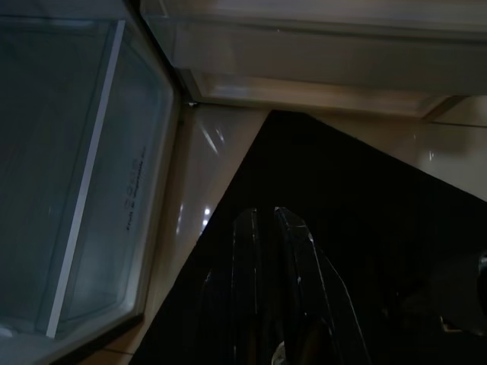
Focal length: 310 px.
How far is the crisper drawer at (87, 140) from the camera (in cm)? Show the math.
Actual size ≈ 48.8 cm
Edges: (87, 20), (87, 339)
Size in the image = 339 - 20 = 319 px
Depth = focal length · actual size / size in the image = 310 · 48.8 / 319 = 47.4 cm
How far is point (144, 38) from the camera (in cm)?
49.7
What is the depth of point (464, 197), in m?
0.674
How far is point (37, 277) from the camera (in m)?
0.424
